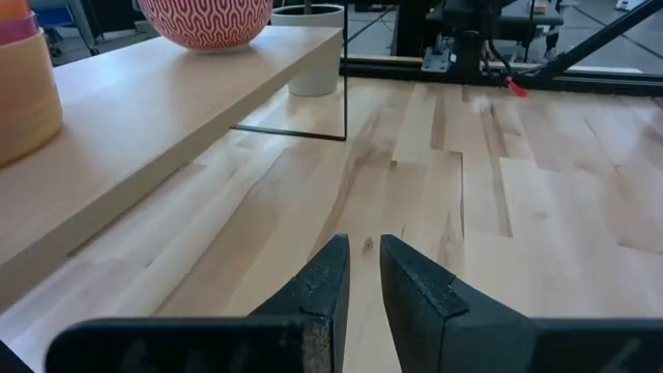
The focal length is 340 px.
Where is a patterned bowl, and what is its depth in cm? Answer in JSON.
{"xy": [205, 25], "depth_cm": 27.2}
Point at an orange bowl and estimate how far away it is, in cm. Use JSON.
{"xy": [31, 109], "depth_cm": 15.3}
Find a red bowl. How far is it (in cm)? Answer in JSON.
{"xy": [19, 29], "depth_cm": 14.9}
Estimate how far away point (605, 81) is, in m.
0.595
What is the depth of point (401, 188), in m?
0.377
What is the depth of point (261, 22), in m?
0.305
